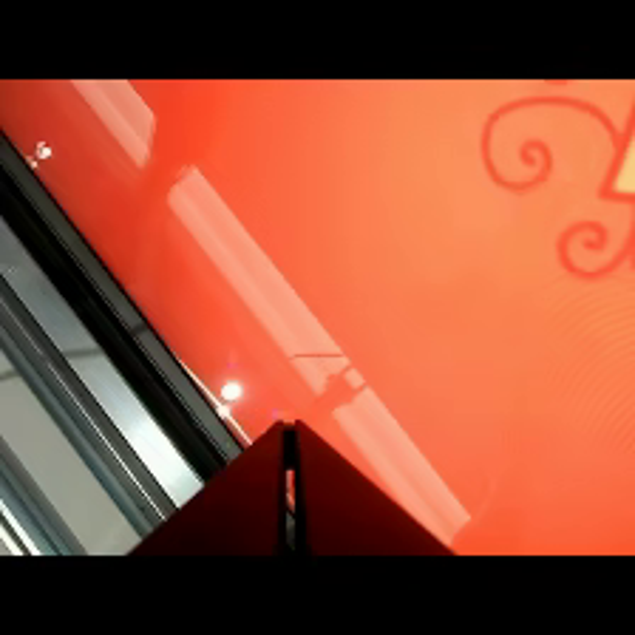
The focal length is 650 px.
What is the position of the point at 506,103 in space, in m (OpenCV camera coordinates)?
(0.102, -0.111, 0.289)

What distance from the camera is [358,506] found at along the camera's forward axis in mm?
118

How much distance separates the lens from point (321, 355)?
1.189 ft

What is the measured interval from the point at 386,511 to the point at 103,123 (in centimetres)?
33.0

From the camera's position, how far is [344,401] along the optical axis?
0.363 m

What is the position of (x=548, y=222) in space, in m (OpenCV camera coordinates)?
(0.124, -0.059, 0.297)

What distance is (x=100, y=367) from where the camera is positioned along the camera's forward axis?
1.312 ft

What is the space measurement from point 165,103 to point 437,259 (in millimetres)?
172

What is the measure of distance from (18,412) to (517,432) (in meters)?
0.301

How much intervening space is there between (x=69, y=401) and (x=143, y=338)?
6.1cm

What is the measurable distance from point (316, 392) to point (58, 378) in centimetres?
16.2

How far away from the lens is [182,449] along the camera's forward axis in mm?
402

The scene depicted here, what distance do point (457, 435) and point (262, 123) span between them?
0.634 ft

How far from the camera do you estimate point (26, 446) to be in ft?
1.385

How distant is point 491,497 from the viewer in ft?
1.128

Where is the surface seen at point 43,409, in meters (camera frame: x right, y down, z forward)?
(-0.147, 0.036, 0.411)

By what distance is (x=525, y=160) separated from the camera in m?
0.293

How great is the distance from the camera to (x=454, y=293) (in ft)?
1.061
